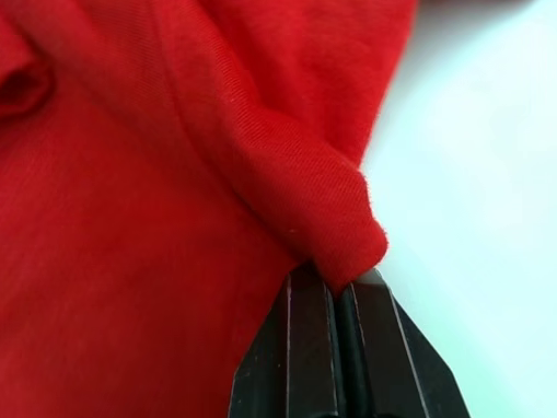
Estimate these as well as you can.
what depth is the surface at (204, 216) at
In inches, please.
3.8 in
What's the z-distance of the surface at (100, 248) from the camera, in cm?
9.7 cm
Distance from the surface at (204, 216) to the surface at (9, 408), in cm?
5.8 cm
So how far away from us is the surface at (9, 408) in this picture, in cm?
9.2 cm
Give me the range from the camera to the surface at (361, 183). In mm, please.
78 mm
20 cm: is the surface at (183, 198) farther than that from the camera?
nope
